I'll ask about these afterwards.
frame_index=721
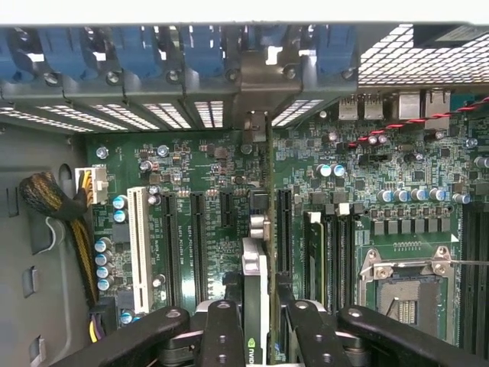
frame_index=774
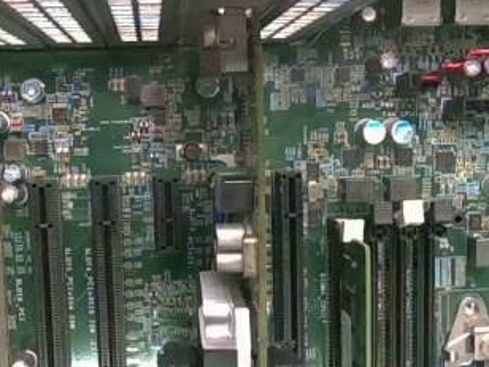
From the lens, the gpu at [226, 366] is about 13.8 cm away.
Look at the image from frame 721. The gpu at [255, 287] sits 13.1 cm from the camera.
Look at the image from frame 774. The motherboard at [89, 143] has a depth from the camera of 21.1 cm.
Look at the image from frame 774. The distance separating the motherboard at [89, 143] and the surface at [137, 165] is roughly 1.8 cm.
